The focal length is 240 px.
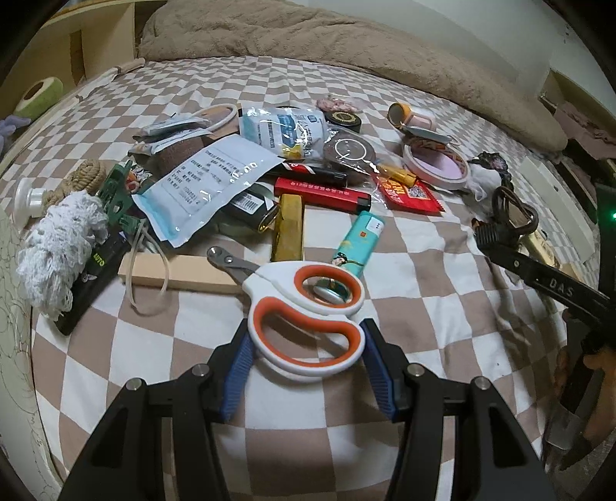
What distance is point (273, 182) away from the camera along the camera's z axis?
0.19 meters

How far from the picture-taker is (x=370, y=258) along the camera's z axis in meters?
0.16

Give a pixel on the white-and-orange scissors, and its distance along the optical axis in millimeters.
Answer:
[304, 308], 112 millimeters

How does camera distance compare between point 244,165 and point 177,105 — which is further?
point 177,105

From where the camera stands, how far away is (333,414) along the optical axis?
0.335 feet

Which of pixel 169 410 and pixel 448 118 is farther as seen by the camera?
pixel 448 118

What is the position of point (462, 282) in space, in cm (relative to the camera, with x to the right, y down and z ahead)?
(12.8, 1.4, 16.2)

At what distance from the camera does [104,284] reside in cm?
11.1

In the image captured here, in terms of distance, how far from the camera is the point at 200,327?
117 mm

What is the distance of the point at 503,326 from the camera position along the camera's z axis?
143 mm

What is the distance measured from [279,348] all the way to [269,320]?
0.02 metres

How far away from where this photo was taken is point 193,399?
60 mm

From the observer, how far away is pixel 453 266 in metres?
0.17

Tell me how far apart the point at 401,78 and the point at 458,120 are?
0.835ft

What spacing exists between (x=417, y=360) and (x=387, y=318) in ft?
0.11

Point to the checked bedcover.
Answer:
(404, 269)

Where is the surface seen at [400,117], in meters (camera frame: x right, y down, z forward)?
(0.146, -0.224, 0.290)

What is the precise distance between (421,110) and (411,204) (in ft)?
0.75

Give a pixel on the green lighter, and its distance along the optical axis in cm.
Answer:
(360,244), 16.0 cm

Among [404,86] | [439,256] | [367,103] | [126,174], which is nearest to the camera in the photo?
[126,174]
